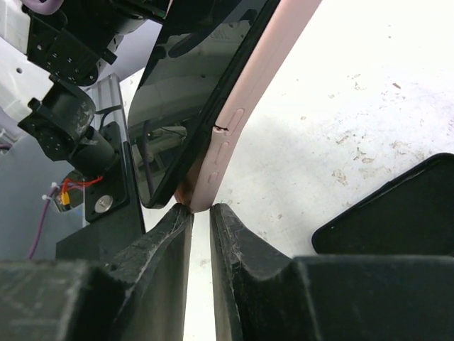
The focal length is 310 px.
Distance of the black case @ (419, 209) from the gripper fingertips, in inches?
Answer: The fingertips are 8.6in from the black case @ (419, 209).
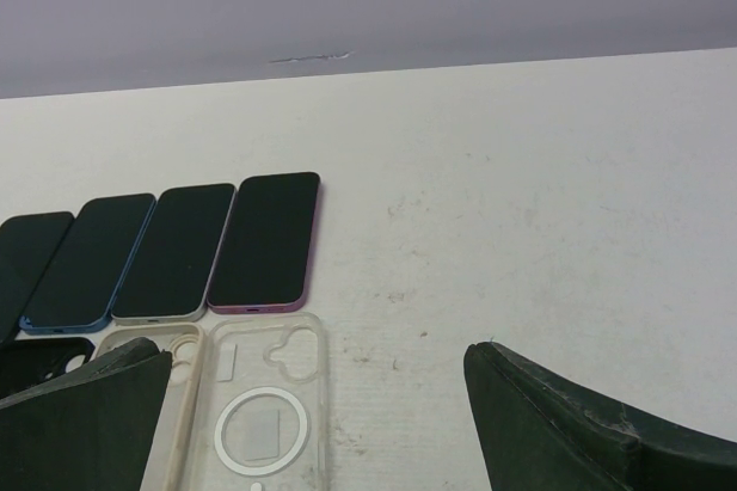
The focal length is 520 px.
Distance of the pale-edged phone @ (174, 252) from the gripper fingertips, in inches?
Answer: The fingertips are 11.1in from the pale-edged phone @ (174, 252).
